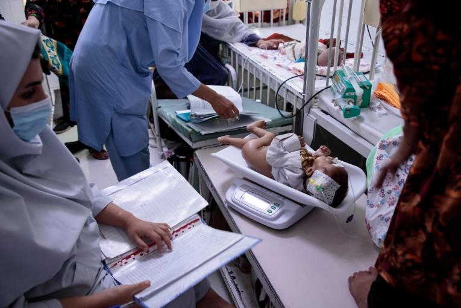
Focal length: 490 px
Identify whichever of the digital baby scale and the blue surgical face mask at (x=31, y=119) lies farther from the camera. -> digital baby scale
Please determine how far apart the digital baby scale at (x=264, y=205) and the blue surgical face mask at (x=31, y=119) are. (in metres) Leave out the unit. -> 0.67
